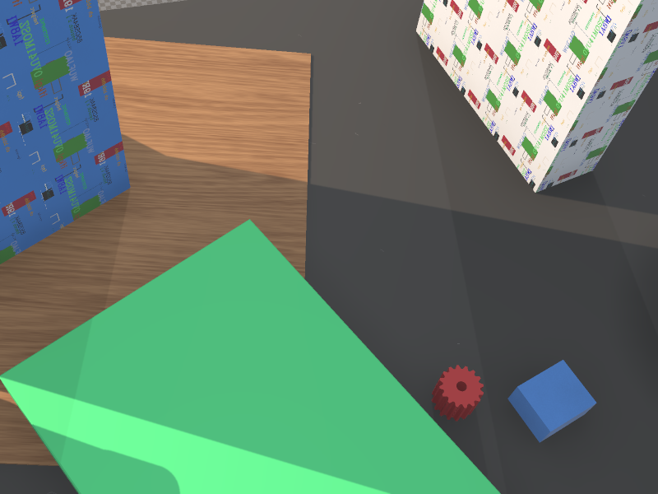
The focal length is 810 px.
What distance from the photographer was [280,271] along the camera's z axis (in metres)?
0.529

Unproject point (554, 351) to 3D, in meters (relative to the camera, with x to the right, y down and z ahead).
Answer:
(0.153, 0.071, 0.552)

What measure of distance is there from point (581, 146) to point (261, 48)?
0.268 meters

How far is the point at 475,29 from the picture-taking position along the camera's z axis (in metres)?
0.618

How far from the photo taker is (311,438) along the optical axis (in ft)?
1.550

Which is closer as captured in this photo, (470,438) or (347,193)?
(470,438)

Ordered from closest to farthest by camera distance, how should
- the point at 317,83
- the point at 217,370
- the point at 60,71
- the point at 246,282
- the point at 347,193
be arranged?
the point at 60,71 → the point at 217,370 → the point at 246,282 → the point at 347,193 → the point at 317,83

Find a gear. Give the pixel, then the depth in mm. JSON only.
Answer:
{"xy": [457, 393], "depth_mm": 503}

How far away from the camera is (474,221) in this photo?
601 millimetres

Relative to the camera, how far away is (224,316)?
508 mm

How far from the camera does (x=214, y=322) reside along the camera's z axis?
0.505m

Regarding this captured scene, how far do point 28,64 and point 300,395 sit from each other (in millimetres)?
241

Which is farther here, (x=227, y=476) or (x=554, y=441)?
(x=554, y=441)

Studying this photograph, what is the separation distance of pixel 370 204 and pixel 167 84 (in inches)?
7.42

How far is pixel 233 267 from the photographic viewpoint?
1.727ft

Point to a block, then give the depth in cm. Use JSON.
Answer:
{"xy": [551, 400], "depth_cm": 50.9}

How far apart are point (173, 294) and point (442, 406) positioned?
0.184 m

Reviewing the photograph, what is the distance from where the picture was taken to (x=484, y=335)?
55.2 cm

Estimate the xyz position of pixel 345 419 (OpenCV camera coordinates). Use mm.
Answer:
(10, 102, 481)
